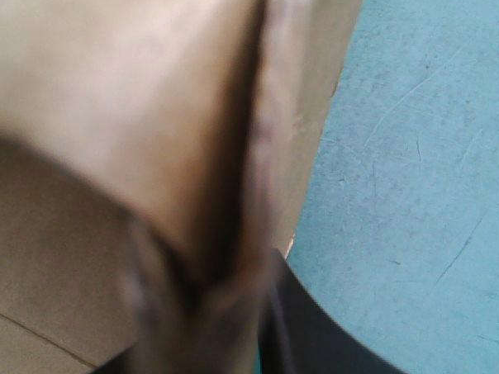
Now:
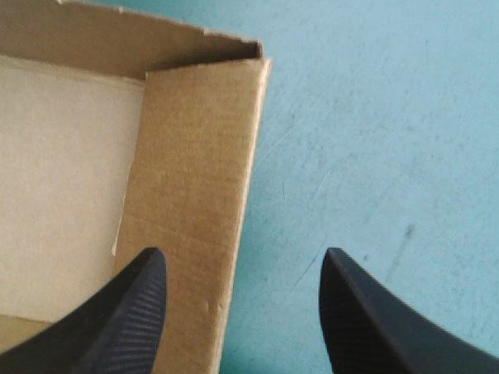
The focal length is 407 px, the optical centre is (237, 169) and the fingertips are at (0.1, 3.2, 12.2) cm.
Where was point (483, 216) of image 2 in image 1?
out of view
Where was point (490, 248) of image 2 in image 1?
out of view
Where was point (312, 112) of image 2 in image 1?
[451, 63]
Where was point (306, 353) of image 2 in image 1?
out of view
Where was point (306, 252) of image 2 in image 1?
[456, 231]
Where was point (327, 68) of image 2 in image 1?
[467, 19]
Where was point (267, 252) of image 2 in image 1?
[398, 226]
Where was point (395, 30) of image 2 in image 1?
out of view
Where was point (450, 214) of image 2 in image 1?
out of view
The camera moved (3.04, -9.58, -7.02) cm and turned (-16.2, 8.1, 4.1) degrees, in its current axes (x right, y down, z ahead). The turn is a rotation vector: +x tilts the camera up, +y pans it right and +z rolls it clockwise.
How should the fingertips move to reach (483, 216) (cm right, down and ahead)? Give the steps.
Same point in image 1: out of view, so can't triangulate
Depth ≈ 30.3 cm
Right of the camera ≈ 18.1 cm
Down from the camera ≈ 3.5 cm
From the fingertips = (right, down, depth) − fingertips = (18.1, 3.5, 30.3) − (0.1, 3.2, 12.2) = (18.0, 0.3, 18.1) cm
Between the fingers? no
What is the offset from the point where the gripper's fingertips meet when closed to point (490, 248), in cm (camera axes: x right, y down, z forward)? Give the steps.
Same point in image 1: out of view, so can't triangulate
Depth ≈ 30.2 cm
Right of the camera ≈ 18.5 cm
Down from the camera ≈ 5.7 cm
From the fingertips = (right, down, depth) − fingertips = (18.5, 5.7, 30.2) − (0.1, 3.2, 12.2) = (18.4, 2.5, 18.0) cm
Between the fingers? no
